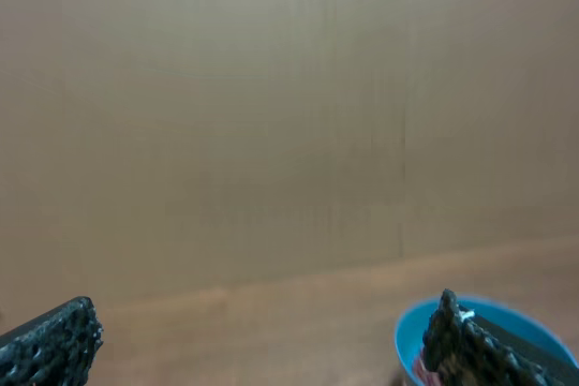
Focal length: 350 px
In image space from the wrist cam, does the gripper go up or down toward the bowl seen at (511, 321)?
Down
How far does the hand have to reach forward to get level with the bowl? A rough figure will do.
23 centimetres
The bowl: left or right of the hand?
Right
